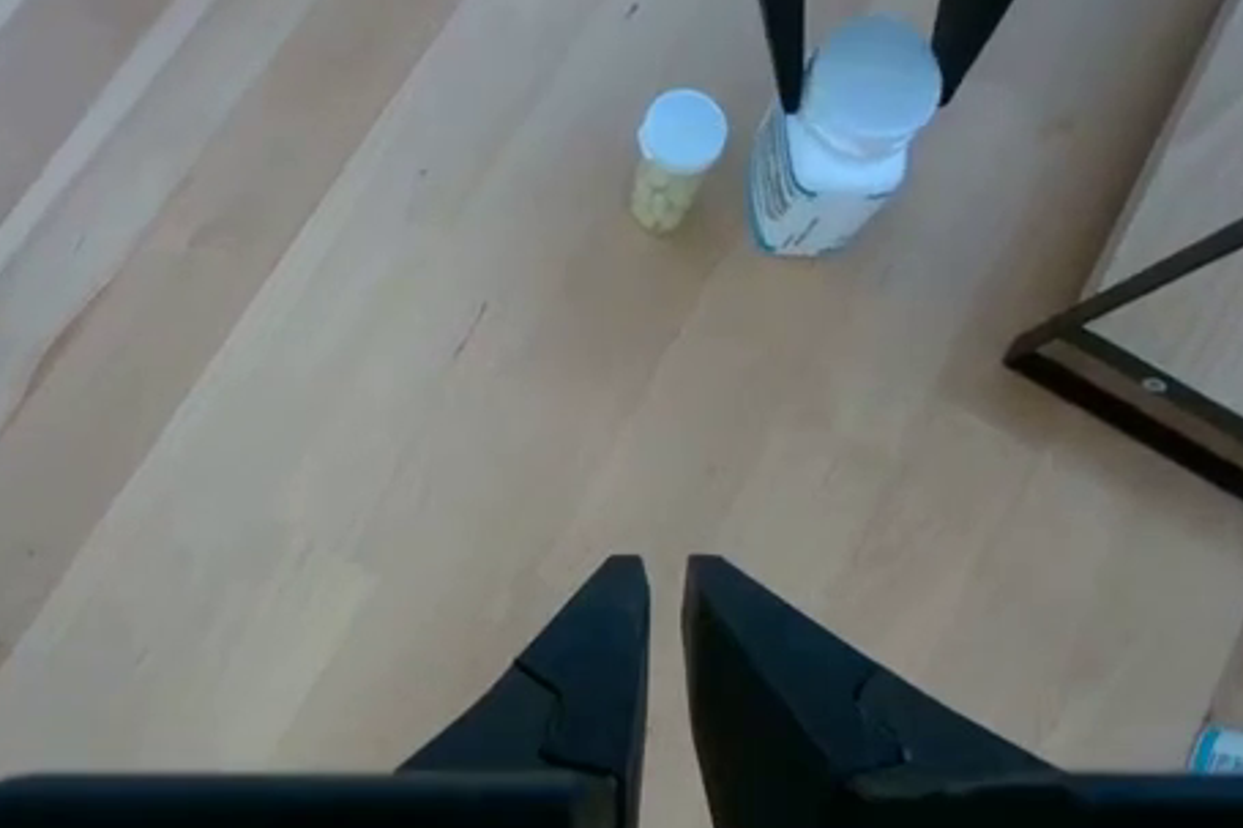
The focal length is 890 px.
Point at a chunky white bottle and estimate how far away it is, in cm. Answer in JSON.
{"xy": [831, 151], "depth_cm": 27.5}
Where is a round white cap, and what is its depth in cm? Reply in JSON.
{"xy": [681, 138], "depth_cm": 27.8}
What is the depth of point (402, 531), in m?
0.310
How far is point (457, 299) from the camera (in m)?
0.326
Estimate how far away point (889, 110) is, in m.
0.261
